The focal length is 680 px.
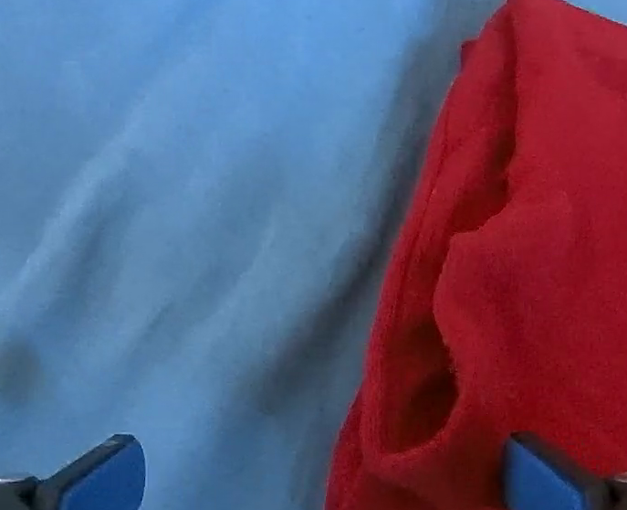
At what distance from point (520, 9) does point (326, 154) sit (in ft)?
0.306

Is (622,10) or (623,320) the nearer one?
(623,320)

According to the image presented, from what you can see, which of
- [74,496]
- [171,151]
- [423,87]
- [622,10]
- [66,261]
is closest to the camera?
[74,496]

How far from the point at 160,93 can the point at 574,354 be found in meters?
0.165

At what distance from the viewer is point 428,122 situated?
0.841ft

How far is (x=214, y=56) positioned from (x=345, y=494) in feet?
0.551

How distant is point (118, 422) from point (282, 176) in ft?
0.324

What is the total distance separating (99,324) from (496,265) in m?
0.111

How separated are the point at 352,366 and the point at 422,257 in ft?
0.129

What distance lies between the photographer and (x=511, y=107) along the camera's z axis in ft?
0.692

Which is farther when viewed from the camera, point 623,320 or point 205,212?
point 205,212

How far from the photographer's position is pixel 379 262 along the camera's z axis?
0.218 m

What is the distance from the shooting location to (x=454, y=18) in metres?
0.294

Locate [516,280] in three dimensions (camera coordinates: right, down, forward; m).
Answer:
(0.053, 0.006, 0.171)

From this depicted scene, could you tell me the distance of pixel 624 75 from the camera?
22.9 cm

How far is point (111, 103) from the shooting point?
23.0 cm

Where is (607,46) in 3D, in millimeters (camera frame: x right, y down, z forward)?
(113, -82, 235)

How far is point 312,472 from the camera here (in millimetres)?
178

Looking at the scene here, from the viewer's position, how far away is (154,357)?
18.6 centimetres

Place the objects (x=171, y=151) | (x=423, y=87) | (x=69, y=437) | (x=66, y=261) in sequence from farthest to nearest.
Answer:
1. (x=423, y=87)
2. (x=171, y=151)
3. (x=66, y=261)
4. (x=69, y=437)

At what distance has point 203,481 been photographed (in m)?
0.171

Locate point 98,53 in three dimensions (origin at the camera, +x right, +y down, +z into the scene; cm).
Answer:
(-8.2, -7.7, 24.1)

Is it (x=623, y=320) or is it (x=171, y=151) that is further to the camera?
(x=171, y=151)
